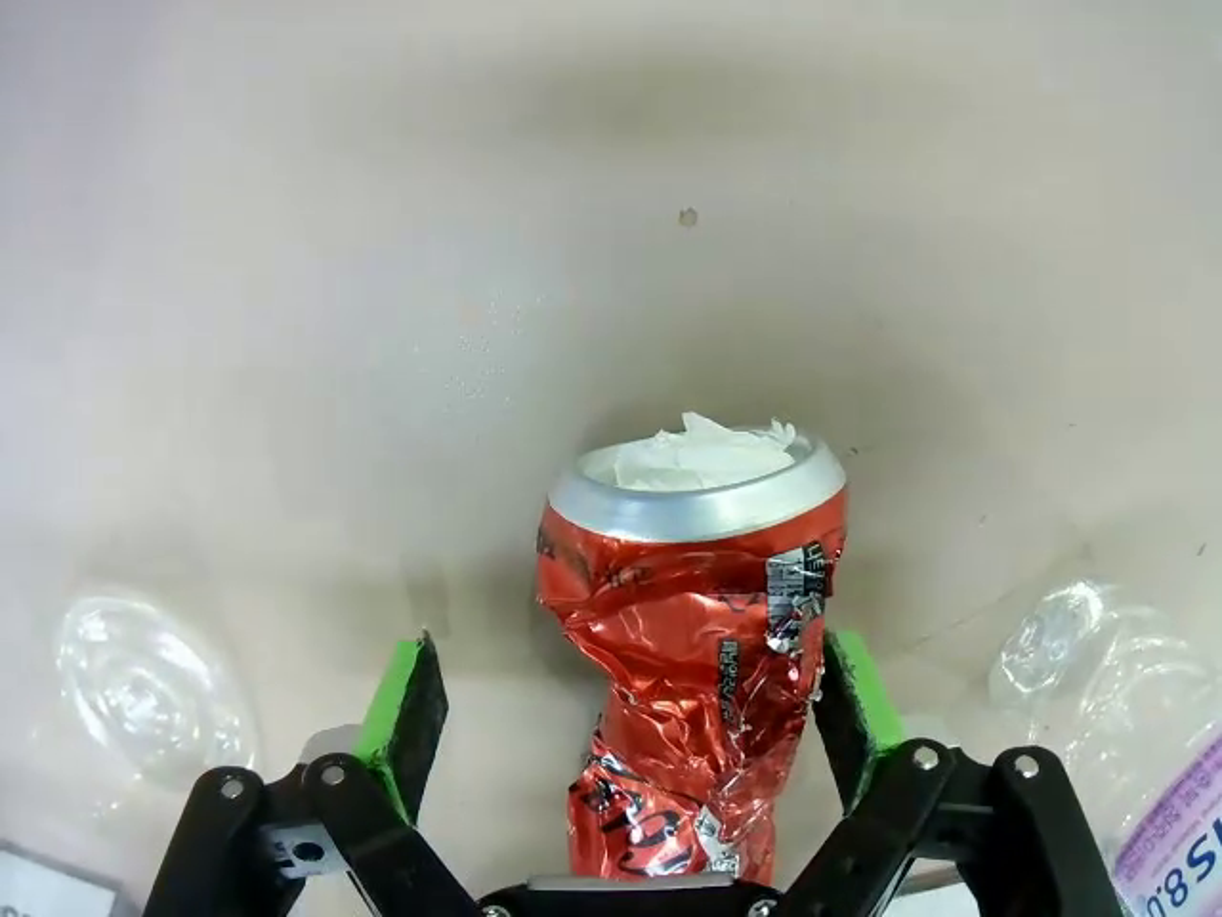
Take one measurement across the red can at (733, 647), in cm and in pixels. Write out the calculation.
Real size ≈ 4.3 cm
Endpoints: (572, 644), (821, 650)
Apparent size = √((821 - 572)² + (650 - 644)²) = 249 px
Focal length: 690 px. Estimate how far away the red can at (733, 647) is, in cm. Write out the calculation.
Distance = focal length × real size / apparent size = 690 × 4.3 / 249 = 11.9 cm
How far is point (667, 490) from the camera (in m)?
0.108
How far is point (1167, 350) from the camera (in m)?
0.142
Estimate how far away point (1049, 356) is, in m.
0.142
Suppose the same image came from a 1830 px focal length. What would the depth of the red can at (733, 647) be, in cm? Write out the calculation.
Distance = focal length × real size / apparent size = 1830 × 4.3 / 249 = 31.6 cm
